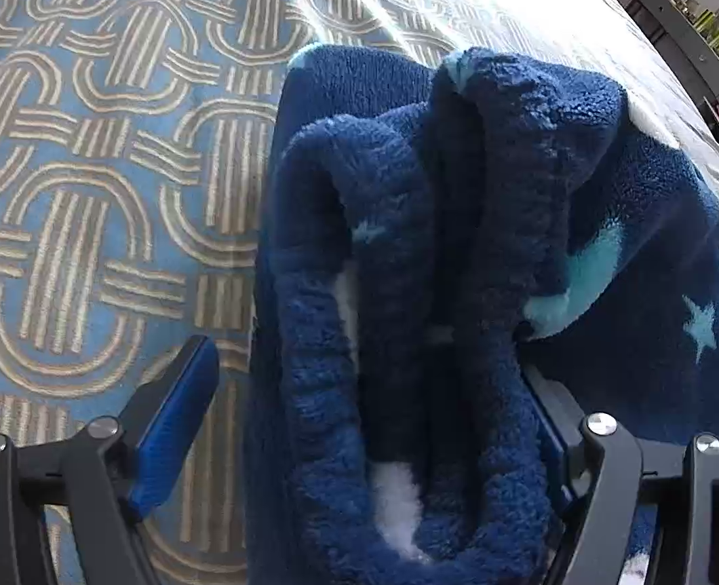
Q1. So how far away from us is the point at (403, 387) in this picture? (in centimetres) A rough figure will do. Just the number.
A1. 9

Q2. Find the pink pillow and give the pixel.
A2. Not in view

